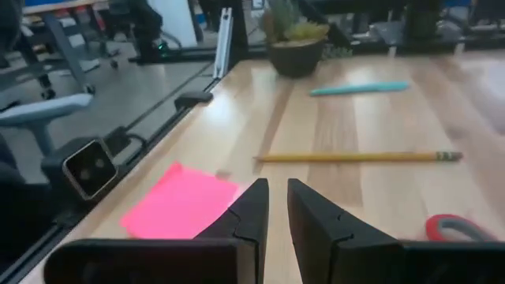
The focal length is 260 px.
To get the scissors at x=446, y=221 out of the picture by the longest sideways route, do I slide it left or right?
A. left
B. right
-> A
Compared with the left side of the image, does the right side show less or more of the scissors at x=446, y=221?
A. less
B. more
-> B
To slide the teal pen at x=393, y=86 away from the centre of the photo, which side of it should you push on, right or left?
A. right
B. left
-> B
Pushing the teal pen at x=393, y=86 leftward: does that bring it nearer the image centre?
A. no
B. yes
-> B
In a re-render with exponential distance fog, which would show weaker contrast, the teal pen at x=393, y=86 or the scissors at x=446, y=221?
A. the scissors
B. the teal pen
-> B
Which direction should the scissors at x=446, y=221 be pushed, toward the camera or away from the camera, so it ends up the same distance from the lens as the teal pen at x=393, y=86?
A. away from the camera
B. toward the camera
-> A
